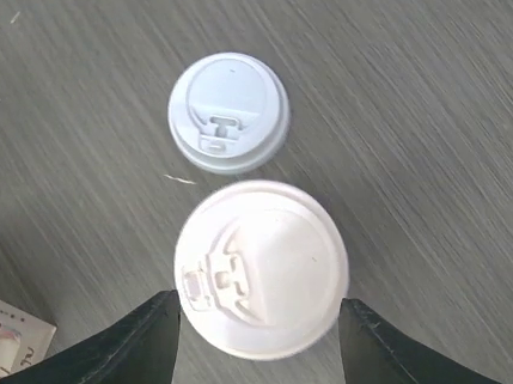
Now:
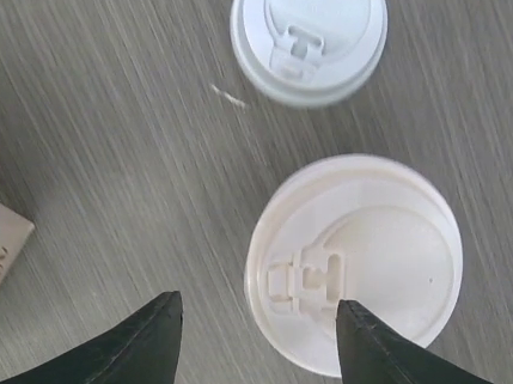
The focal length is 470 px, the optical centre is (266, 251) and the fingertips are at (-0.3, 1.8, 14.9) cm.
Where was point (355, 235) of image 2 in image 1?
[244, 237]
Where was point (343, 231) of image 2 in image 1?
[235, 236]
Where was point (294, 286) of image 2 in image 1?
[208, 287]
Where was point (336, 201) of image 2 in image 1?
[223, 215]
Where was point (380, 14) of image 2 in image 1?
[276, 90]
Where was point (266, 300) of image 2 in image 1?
[189, 303]
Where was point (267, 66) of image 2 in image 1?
[198, 149]
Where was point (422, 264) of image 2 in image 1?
[303, 248]
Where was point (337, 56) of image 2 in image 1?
[251, 127]
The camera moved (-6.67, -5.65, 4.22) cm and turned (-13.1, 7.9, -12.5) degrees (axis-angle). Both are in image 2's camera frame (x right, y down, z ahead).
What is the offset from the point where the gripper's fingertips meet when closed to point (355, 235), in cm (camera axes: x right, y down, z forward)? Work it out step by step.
Match in image 1: (244, 237)
Lens distortion: small
With the camera's turn undone = (244, 237) rotated by (13.1, -7.9, 12.5) degrees = (192, 114)
Disparity in x = 192 - 355 = -163 px
Pixels from centre = 192 - 266 = -74 px
Depth = (focal length × move right - pixels from centre × move ahead) / disparity = (470 × (-6.67) - (-74) × 4.22) / (-163) = (-3134.9 - (-312.28)) / (-163) = -2822.62 / (-163) = 17.3 cm
Right of the camera = (x - centre x) × depth / focal length = (355 - 266) × 17.3 / 470 = 3.3 cm
Down from the camera = (y - centre y) × depth / focal length = (235 - 251) × 17.3 / 470 = -0.6 cm
From the fingertips = (right, down, depth) - fingertips = (3.3, -0.6, 17.3) - (-0.3, 1.8, 14.9) = (3.6, -2.4, 2.4) cm
Between the fingers? no
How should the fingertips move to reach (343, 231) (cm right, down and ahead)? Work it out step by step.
Match in image 1: (235, 236)
Lens distortion: small
With the camera's turn undone = (235, 236) rotated by (13.1, -7.9, 12.5) degrees = (183, 111)
Disparity in x = 183 - 343 = -160 px
Pixels from centre = 183 - 266 = -83 px
Depth = (focal length × move right - pixels from centre × move ahead) / disparity = (470 × (-6.67) - (-83) × 4.22) / (-160) = (-3134.9 - (-350.26)) / (-160) = -2784.64 / (-160) = 17.4 cm
Right of the camera = (x - centre x) × depth / focal length = (343 - 266) × 17.4 / 470 = 2.9 cm
Down from the camera = (y - centre y) × depth / focal length = (231 - 251) × 17.4 / 470 = -0.7 cm
From the fingertips = (right, down, depth) - fingertips = (2.9, -0.7, 17.4) - (-0.3, 1.8, 14.9) = (3.2, -2.5, 2.5) cm
Between the fingers? no
